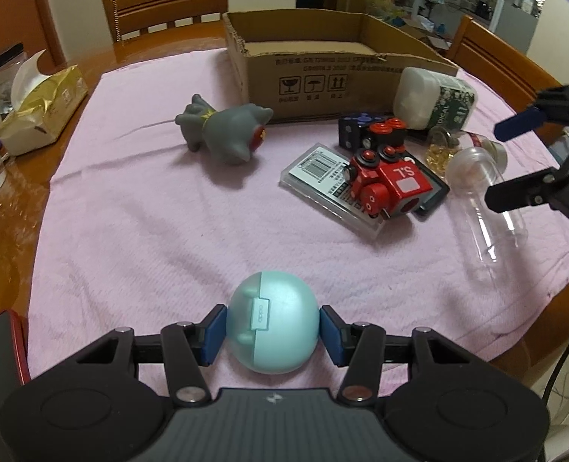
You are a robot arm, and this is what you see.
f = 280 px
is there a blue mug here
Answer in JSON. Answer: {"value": false}
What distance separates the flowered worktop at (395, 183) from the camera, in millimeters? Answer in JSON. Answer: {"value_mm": null}
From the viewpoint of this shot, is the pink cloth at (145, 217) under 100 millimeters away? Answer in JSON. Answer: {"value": false}
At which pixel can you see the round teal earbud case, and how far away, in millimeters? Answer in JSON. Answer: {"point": [274, 321], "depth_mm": 131}
